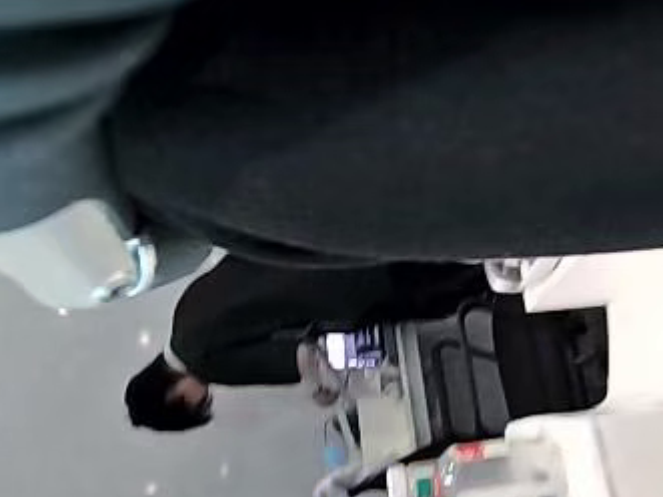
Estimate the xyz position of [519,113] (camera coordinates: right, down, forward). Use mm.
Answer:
(32, -23, 102)

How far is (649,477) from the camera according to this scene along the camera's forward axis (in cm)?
57.4

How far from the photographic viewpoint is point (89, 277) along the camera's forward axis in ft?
0.342

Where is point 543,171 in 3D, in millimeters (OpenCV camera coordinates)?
(37, -13, 105)

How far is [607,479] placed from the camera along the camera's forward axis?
1.888ft

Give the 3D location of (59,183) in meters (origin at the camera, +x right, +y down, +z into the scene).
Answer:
(-0.038, -0.009, 0.087)

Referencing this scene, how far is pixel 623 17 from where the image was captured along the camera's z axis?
0.317ft

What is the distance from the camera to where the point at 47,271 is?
103mm

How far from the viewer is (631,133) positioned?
0.100 meters

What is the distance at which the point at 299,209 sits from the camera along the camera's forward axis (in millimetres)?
93

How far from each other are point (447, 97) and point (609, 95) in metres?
0.026

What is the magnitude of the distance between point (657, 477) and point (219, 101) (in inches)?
25.21

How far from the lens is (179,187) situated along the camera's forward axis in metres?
0.094

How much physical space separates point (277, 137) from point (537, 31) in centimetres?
4.6

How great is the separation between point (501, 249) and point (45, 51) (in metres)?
0.087

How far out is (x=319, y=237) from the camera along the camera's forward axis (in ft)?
0.315
